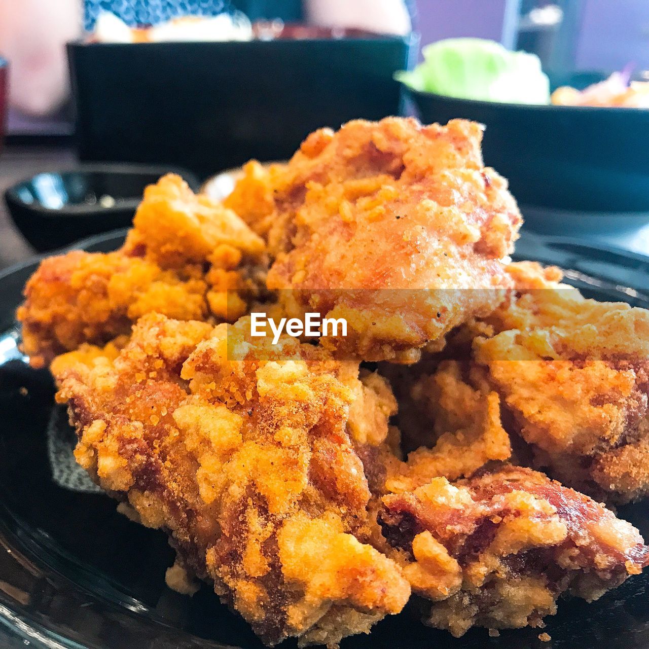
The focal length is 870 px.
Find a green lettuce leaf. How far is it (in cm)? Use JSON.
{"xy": [479, 72], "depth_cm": 41.1}
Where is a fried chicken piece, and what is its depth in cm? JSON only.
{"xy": [245, 467], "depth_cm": 18.8}
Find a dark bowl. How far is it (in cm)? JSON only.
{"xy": [226, 95], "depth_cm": 42.6}
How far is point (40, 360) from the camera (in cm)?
23.4
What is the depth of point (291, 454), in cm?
18.8
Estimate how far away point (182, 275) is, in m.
0.234
